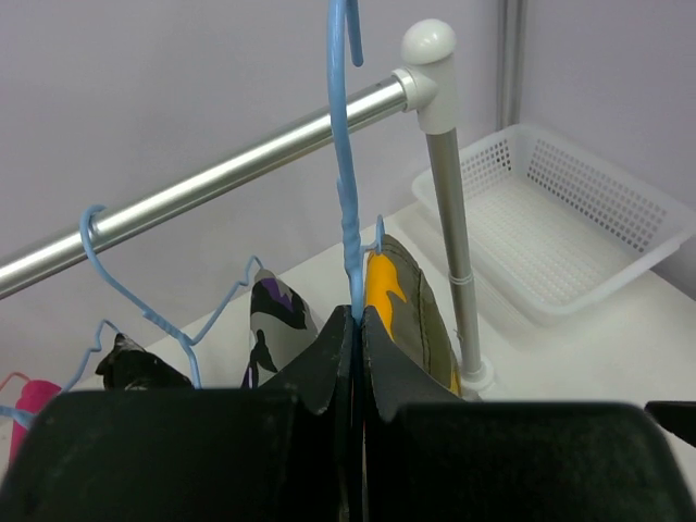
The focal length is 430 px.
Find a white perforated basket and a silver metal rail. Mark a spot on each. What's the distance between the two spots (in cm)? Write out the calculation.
White perforated basket: at (567, 228), depth ≈ 71.3 cm
Silver metal rail: at (54, 255), depth ≈ 22.2 cm
Gap in the image plane ≈ 52.1 cm
Depth gap = 71.3 - 22.2 = 49.1 cm
Straight-line distance = √(gap in the image plane² + depth gap²) = √(52.1² + 49.1²) = 71.6 cm
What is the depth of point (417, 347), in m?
0.291
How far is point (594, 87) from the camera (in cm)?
61.8
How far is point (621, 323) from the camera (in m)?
0.595
